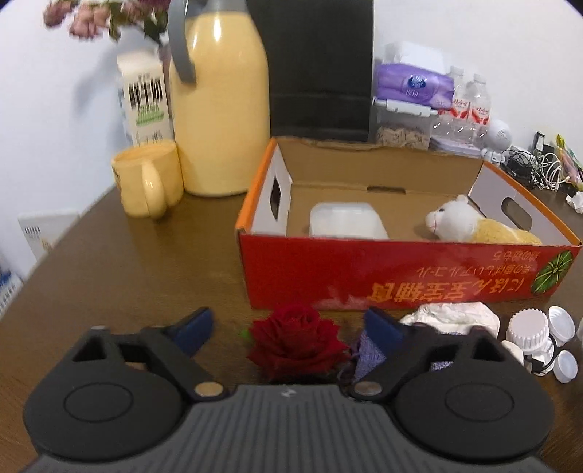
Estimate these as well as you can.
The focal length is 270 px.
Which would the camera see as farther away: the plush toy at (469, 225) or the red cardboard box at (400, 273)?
The plush toy is further away.
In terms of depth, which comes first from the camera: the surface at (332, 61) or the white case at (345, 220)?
That would be the white case at (345, 220).
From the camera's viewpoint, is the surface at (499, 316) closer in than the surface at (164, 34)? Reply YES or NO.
YES.
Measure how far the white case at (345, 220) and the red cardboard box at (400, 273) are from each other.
Straight line: 7.5 centimetres.
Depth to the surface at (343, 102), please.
The camera is 41.9 centimetres from the surface at (343, 102).
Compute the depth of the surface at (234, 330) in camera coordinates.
19.0 centimetres from the camera.
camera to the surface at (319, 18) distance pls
Somewhere near 33.4 centimetres.
